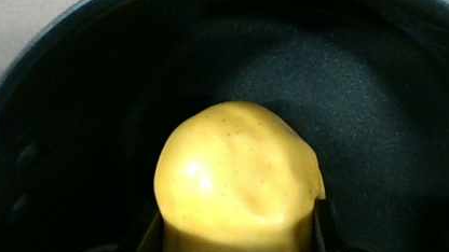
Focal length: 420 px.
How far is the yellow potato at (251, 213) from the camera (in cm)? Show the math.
Real span ≈ 5.0 cm
Opposite edges: (161, 213), (311, 213)
Span in pixels = 311 − 161 = 150 px
Distance from the camera = focal length × real span / span in pixels = 420 × 5.0 / 150 = 14.0 cm
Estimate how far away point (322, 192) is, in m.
0.15
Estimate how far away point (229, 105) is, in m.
0.15
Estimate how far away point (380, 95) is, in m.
0.17
